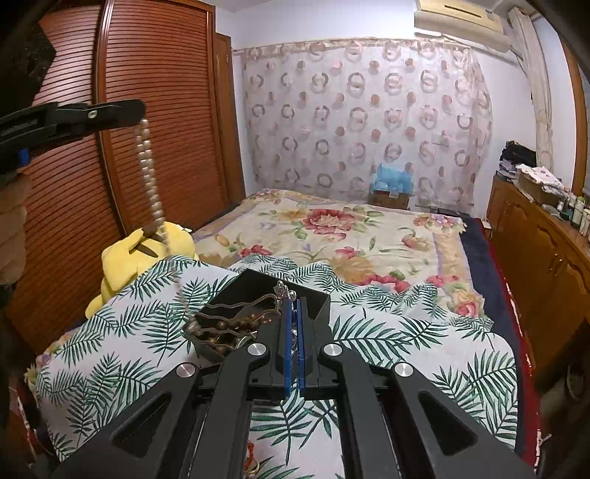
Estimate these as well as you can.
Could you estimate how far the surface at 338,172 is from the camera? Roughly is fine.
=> About 199 cm.
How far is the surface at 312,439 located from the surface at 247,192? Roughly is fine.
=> About 249 cm.
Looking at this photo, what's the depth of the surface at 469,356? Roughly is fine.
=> About 20 cm.
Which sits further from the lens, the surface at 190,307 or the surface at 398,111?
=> The surface at 398,111.
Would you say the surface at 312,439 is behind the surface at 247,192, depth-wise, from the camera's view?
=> No.
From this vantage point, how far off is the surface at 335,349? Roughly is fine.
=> About 8 cm.
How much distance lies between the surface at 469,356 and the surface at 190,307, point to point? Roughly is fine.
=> About 42 cm.
